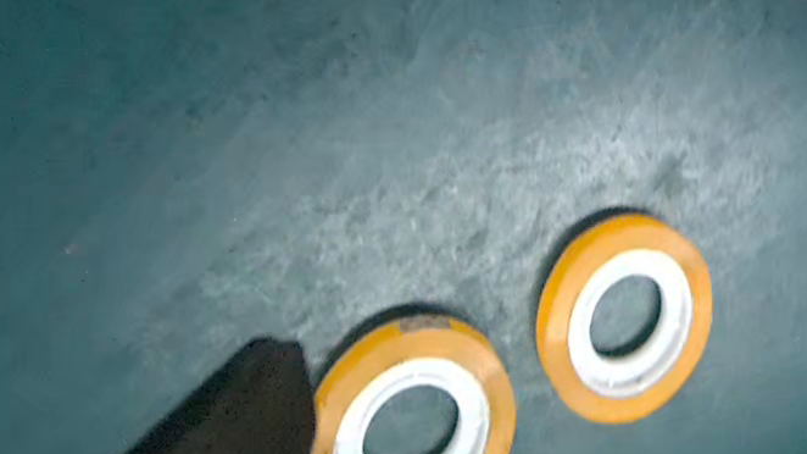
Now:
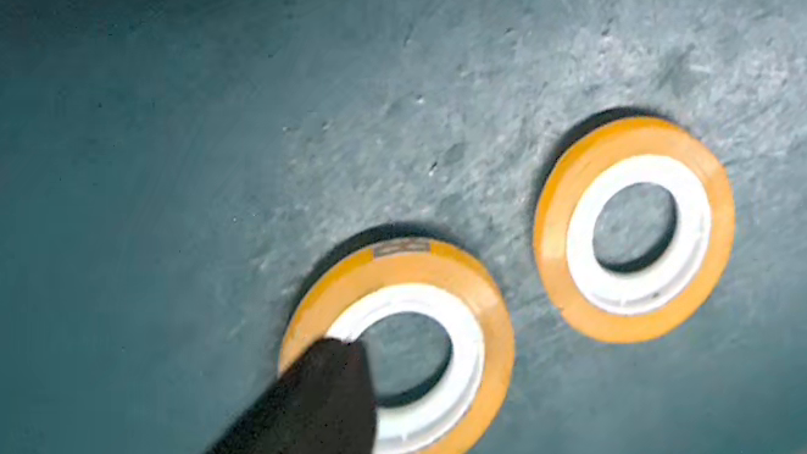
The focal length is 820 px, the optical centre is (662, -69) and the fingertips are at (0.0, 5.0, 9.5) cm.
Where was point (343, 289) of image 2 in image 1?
[370, 361]
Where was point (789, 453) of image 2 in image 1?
out of view
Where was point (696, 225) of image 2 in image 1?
[677, 317]
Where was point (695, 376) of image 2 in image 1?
out of view
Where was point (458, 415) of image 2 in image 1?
out of view
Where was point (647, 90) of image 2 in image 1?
[645, 191]
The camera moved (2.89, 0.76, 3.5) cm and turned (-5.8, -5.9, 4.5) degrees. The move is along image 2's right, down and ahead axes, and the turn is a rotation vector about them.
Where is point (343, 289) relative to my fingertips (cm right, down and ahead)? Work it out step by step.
Same point in image 1: (370, 361)
Lens distortion: small
Corrected for the turn = (370, 361) rotated by (5.8, 5.9, -4.5) degrees = (502, 267)
Shift in x = 502 - 343 = 159 px
Pixels from centre = 502 - 662 = -160 px
Depth = (focal length * move right - pixels from centre * move ahead) / shift = (820 * 2.89 - (-160) * 3.5) / 159 = (2369.8 - (-560)) / 159 = 2929.8 / 159 = 18.4 cm
Right of the camera: about -7.2 cm
Down from the camera: about 7.5 cm
From the fingertips = (right, down, depth) - fingertips = (-7.2, 7.5, 18.4) - (0.0, 5.0, 9.5) = (-7.2, 2.5, 8.9) cm
Between the fingers? no
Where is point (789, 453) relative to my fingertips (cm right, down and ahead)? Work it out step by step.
Same point in image 1: out of view, so can't triangulate
Estimated depth: about 24.2 cm
Right of the camera: about 3.8 cm
Down from the camera: about 14.4 cm
From the fingertips = (right, down, depth) - fingertips = (3.8, 14.4, 24.2) - (0.0, 5.0, 9.5) = (3.8, 9.4, 14.7) cm
Between the fingers? no
